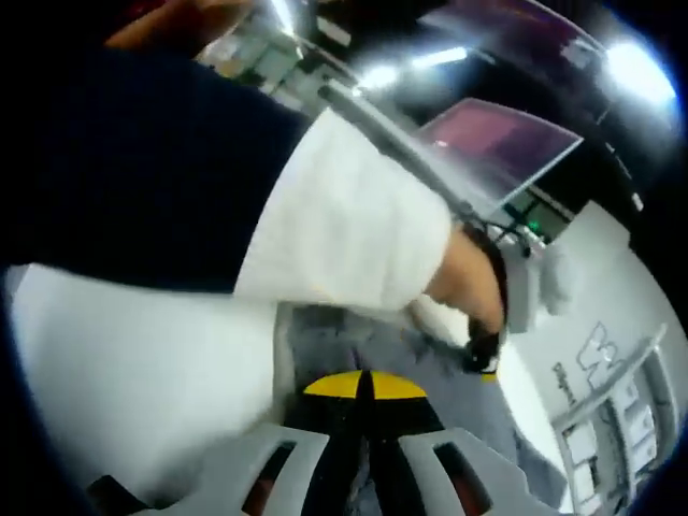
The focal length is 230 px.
Query: At what distance from the camera does the surface at <461, 105> appear (inches)?
Result: 16.7 inches
Query: how far away is the surface at <487, 186> from the camera in this shot
[inches]
Result: 10.9 inches
Query: I want to know how far the surface at <511, 282> is from the camera. [inches]
Result: 7.1 inches
Query: What is the depth separation between the surface at <531, 178> and the surface at <485, 135>, the farther of the two (inches)?
Result: 3.8 inches
Query: What depth would a depth sensor at the camera report for the surface at <515, 189> (inches)?
Result: 9.5 inches
Query: depth of the surface at <516, 132>
[inches]
Result: 10.7 inches
